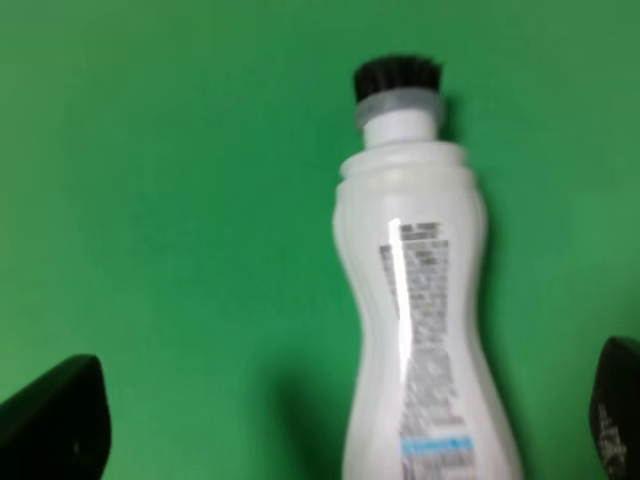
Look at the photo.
Measured from the camera, pixel (146, 181) is 0.178 metres away.
Measured from the camera, pixel (43, 252) is 0.173 metres away.
Seen from the camera, pixel (597, 208) lies at a depth of 0.171 metres.
Taking depth into account, pixel (531, 368) and pixel (59, 102) are 0.155 metres apart.
